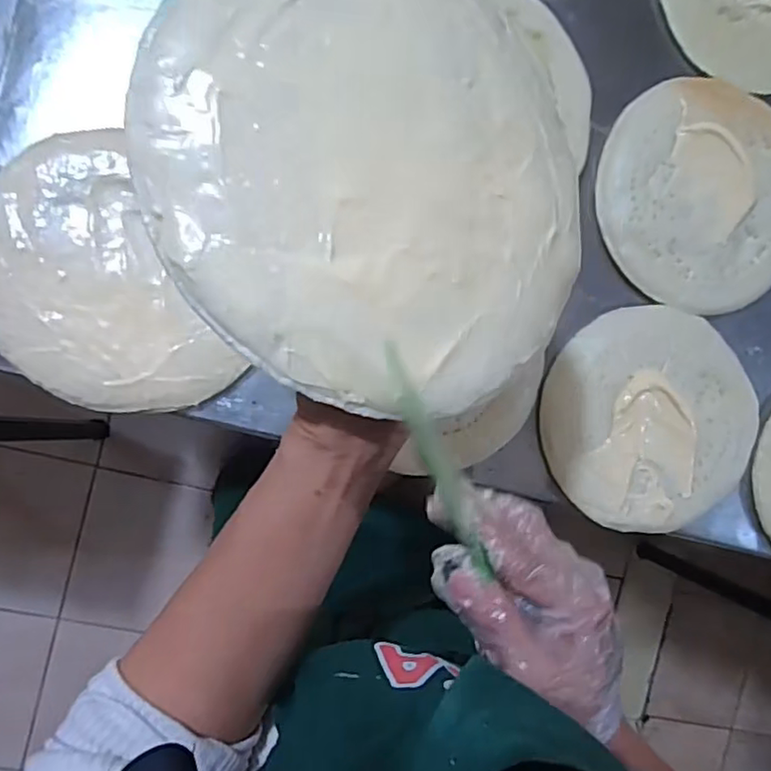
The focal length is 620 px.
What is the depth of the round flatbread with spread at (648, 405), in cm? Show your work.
Edge pixels: (648, 305), (648, 533)
Actual size ≈ 20.4 cm
Size in the image = 533 − 305 = 228 px
Depth = focal length × actual size ÷ size in the image = 620 × 20.4 ÷ 228 = 55.5 cm
